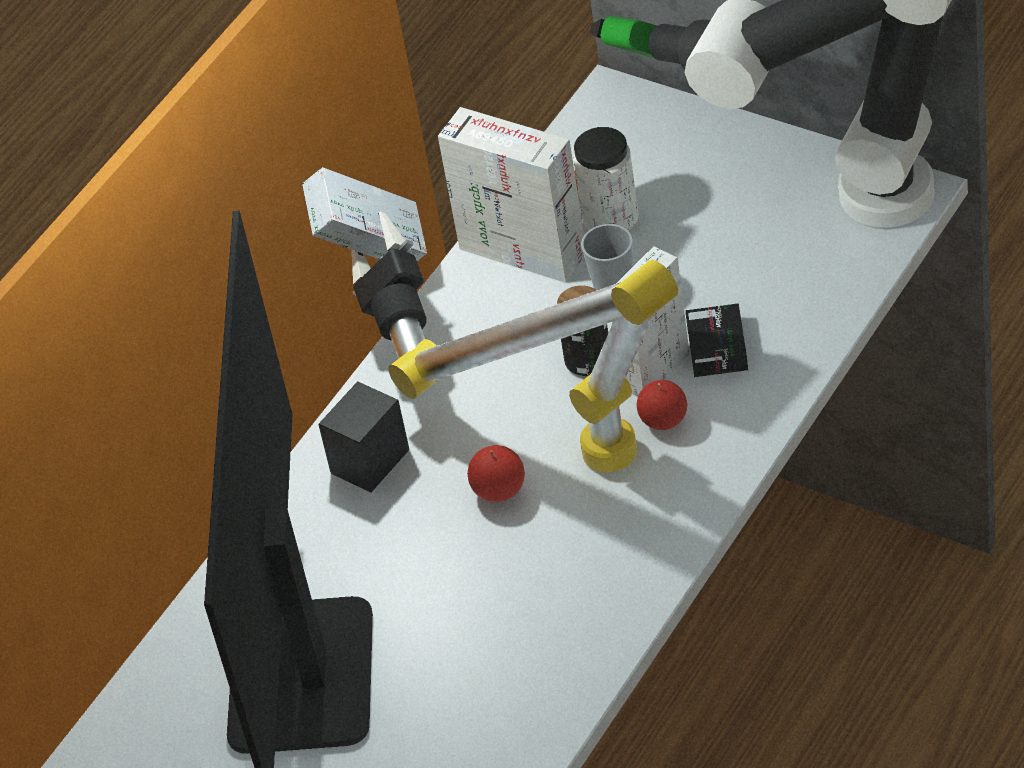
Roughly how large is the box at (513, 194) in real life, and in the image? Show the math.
True span ≈ 18.4 cm
Endpoints: (445, 174), (580, 214)
Apparent span = √((580 - 445)² + (214 - 174)²) = 141 px
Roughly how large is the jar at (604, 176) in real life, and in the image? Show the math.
True span ≈ 13.0 cm
Endpoints: (598, 127), (610, 223)
Apparent span = √((610 - 598)² + (223 - 127)²) = 97 px
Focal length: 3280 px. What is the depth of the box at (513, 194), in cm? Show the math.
Depth = focal length × true span / apparent span = 3280 × 18.4 / 141 = 428.0 cm
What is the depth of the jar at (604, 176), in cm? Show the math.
Depth = focal length × true span / apparent span = 3280 × 13.0 / 97 = 439.6 cm
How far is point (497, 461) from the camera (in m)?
4.04
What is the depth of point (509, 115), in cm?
574.3
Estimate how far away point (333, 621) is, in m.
3.98
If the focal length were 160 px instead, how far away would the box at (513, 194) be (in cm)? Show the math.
Depth = focal length × true span / apparent span = 160 × 18.4 / 141 = 20.9 cm
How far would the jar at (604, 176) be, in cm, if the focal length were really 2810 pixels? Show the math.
Depth = focal length × true span / apparent span = 2810 × 13.0 / 97 = 376.6 cm
